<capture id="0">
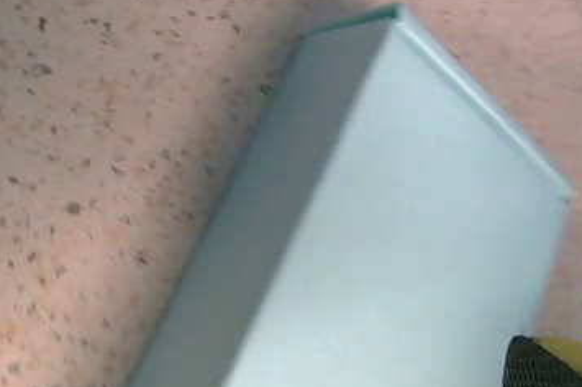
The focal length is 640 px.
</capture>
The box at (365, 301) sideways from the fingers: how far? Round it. right by 3 cm
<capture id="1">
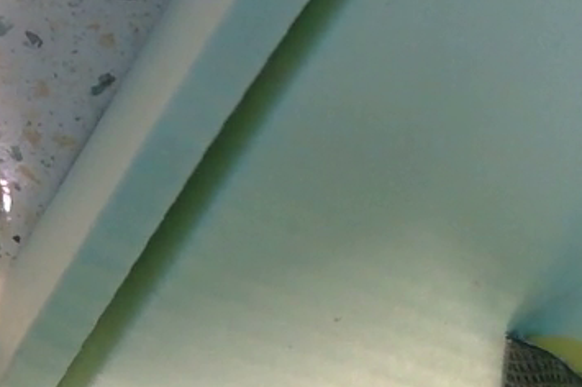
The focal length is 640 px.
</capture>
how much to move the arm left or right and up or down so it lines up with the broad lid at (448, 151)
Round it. right by 3 cm / up by 4 cm
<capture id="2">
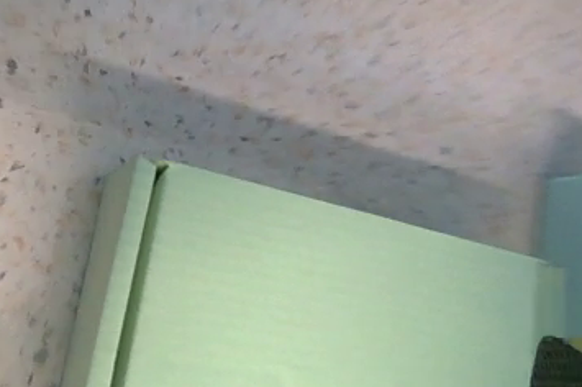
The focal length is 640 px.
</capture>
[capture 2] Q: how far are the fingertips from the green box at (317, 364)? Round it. roughly 9 cm
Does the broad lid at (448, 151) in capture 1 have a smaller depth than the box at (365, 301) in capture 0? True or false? true
